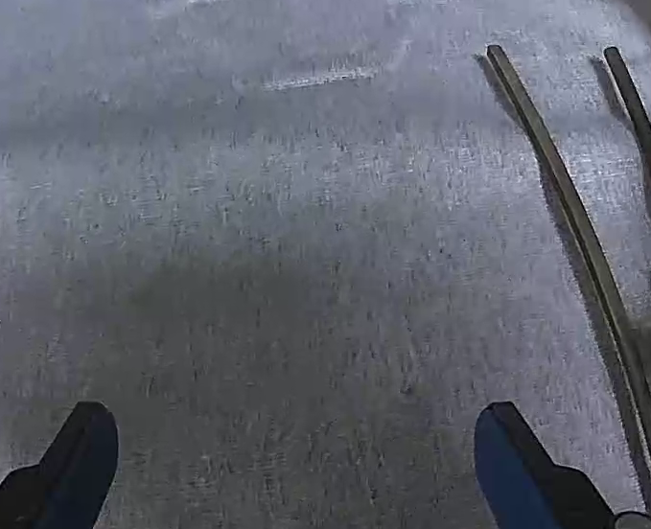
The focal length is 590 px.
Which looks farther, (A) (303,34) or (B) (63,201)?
(A) (303,34)

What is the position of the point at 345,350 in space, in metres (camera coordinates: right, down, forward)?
(0.006, 0.027, 0.182)

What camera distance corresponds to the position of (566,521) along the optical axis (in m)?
0.078

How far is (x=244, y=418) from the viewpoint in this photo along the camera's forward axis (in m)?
0.172

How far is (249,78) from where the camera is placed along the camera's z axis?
235 millimetres

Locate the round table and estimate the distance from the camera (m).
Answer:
(245, 173), 0.212 m

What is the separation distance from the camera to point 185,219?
0.204 metres

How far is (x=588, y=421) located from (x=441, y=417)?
4.9cm

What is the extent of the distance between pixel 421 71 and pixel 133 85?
12.2 centimetres

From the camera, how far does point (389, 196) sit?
8.19 inches

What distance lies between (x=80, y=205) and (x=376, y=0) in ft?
0.538

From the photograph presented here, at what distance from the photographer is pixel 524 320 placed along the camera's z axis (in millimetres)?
187

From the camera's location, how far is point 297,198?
0.681 ft

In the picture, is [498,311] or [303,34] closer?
[498,311]

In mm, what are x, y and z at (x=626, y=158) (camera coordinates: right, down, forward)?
(125, -43, 218)

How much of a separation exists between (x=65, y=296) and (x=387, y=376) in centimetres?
11.1

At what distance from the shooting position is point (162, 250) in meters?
0.198

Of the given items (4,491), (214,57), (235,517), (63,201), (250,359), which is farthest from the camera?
(214,57)
